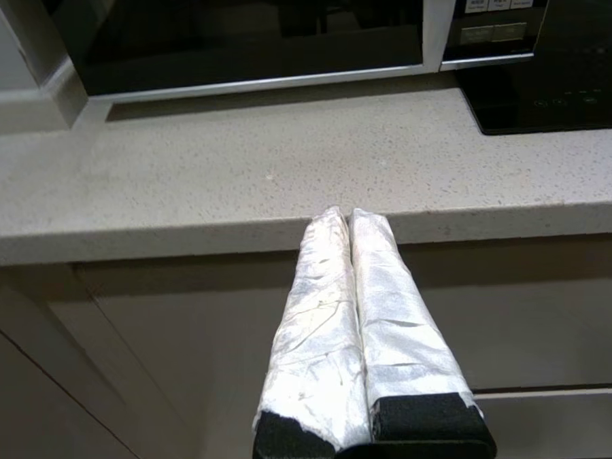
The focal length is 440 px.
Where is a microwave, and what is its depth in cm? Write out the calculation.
Position in the image: (156, 49)
Opposite edges: (67, 51), (534, 51)
Size in the image = 534 - 67 = 467 px
Physical size ≈ 47.5 cm
Depth = focal length · physical size / size in the image = 440 · 47.5 / 467 = 44.8 cm
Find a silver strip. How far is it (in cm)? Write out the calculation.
Position in the image: (250, 86)
Opposite edges: (101, 100), (425, 68)
Size in the image = √((425 - 101)² + (100 - 68)²) = 326 px
Physical size ≈ 34.7 cm
Depth = focal length · physical size / size in the image = 440 · 34.7 / 326 = 46.8 cm
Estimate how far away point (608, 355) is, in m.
0.519
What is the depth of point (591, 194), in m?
0.356
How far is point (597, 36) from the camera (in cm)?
53.3
